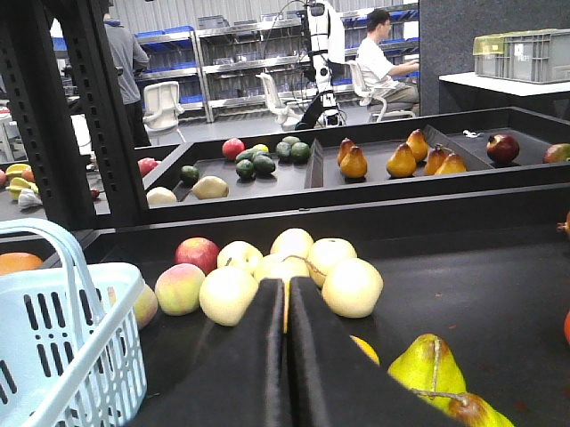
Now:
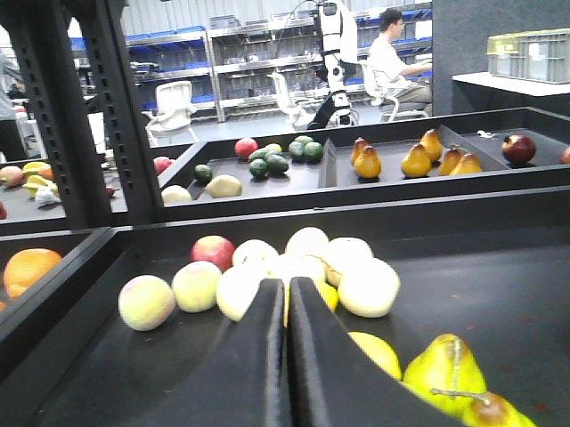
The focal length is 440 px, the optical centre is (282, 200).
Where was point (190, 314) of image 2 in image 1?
[173, 317]
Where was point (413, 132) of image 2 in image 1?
[399, 132]
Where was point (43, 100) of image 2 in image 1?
[23, 100]
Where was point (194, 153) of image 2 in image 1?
[180, 154]
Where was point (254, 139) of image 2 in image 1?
[241, 139]
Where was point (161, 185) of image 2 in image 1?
[146, 187]
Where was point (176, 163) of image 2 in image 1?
[162, 164]
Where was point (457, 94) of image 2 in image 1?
[444, 94]
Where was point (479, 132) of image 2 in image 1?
[465, 132]
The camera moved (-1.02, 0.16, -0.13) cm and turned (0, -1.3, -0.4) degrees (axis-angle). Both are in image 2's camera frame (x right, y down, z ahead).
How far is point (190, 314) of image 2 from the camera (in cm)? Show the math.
Match in image 1: (173, 317)
Lens distortion: small
With the camera's turn undone = (173, 317) rotated by (0, 1.3, 0.4) degrees = (183, 316)
Parallax in x = 183 - 190 = -7 px, too small to triangulate
Estimated depth ≈ 67.8 cm
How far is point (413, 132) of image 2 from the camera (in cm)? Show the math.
Match in image 1: (399, 132)
Lens distortion: small
With the camera's turn undone = (399, 132) rotated by (0, 1.3, 0.4) degrees = (410, 132)
Parallax in x = 410 - 413 = -3 px, too small to triangulate
Estimated depth ≈ 157.2 cm
